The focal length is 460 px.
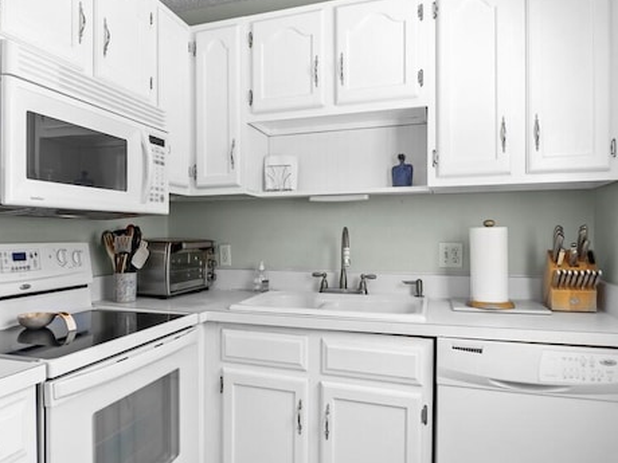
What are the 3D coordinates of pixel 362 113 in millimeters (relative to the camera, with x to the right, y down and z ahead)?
(230, -521, 2037)

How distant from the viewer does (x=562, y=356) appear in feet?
4.96

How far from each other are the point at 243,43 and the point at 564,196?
162 centimetres

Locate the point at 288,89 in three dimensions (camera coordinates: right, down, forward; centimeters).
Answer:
(-10, -66, 211)

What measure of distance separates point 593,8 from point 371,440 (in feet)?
5.82

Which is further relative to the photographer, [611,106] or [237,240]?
[237,240]

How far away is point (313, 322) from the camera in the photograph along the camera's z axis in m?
1.73

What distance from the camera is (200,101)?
2.23 meters

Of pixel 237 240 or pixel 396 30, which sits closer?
pixel 396 30

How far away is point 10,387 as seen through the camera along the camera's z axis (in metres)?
1.02

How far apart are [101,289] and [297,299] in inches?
37.4

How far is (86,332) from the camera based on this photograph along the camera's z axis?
1.49 m

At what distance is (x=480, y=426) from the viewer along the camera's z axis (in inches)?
62.5

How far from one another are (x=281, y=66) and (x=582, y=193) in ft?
4.76

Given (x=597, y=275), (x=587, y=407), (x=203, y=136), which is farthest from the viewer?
(x=203, y=136)

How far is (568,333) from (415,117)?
1135 millimetres

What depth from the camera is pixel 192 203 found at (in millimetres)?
2657

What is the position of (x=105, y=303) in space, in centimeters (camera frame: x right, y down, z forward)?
(-92, 33, 204)

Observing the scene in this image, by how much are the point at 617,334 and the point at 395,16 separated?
56.5 inches

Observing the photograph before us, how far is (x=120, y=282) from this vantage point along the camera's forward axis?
2.03 metres

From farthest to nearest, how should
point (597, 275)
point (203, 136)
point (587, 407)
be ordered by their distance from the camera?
point (203, 136) > point (597, 275) > point (587, 407)

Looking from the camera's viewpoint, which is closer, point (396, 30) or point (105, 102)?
point (105, 102)

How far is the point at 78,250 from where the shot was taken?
1.95m
